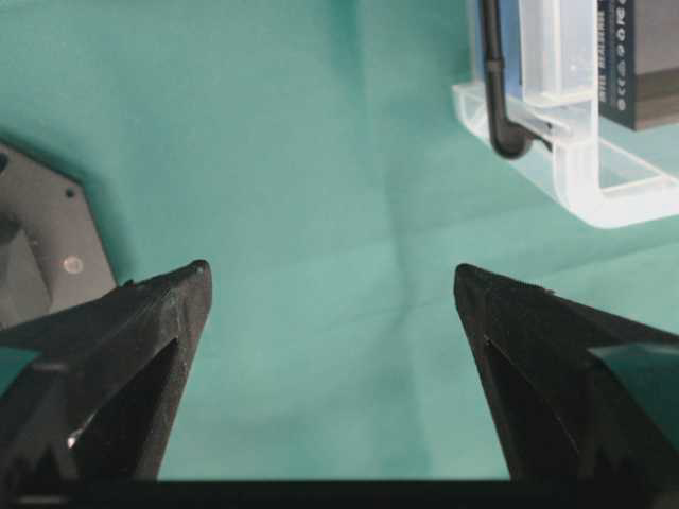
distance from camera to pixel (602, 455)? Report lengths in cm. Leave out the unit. 9.2
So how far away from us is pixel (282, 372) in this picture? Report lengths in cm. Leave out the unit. 49.4
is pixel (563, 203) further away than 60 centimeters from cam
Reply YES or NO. NO
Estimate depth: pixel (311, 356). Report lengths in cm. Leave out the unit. 49.3
